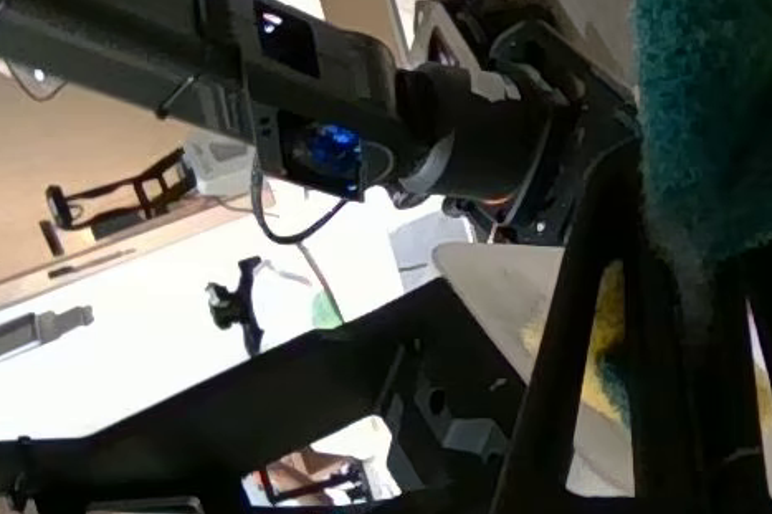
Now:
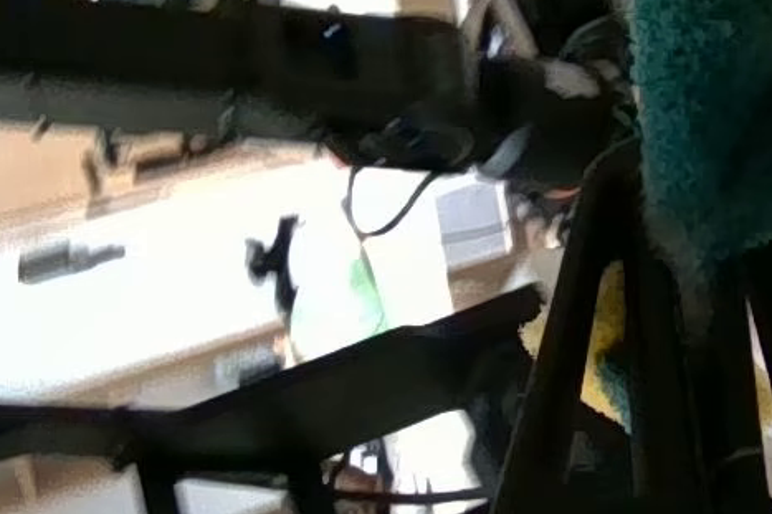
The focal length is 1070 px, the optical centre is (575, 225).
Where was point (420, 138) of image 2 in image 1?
[353, 150]
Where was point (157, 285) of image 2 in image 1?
[125, 344]
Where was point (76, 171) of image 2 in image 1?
[35, 241]
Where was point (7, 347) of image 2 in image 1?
out of view
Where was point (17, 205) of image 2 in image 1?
out of view
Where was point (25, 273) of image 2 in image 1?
out of view
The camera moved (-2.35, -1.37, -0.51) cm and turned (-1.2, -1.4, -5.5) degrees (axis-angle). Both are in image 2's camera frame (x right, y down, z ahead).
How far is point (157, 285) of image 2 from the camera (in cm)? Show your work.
Match in image 1: (125, 344)
Lens distortion: small
Corrected for the turn = (125, 344) rotated by (1.2, 1.4, 5.5) degrees = (148, 278)
Parallax in x = 148 - 157 = -9 px, too small to triangulate
Estimated depth ≈ 330.6 cm
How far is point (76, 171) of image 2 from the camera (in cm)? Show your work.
Match in image 1: (35, 241)
Lens distortion: small
Corrected for the turn = (35, 241) rotated by (1.2, 1.4, 5.5) degrees = (69, 169)
Parallax in x = 69 - 76 = -7 px, too small to triangulate
Estimated depth ≈ 314.6 cm
